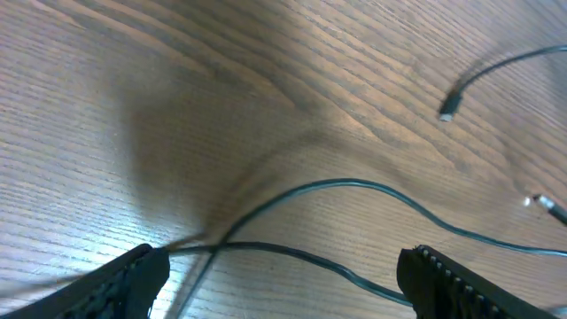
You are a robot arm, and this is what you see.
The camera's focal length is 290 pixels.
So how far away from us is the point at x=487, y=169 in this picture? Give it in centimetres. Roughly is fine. about 28cm
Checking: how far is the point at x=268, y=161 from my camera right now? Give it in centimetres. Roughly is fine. about 20cm
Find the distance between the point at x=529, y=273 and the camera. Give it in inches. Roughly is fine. about 12in
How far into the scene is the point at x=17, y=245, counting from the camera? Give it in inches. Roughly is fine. about 6in
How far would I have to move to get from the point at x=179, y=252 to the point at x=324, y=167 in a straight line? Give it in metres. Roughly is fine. about 0.11m
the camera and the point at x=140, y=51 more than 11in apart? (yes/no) no
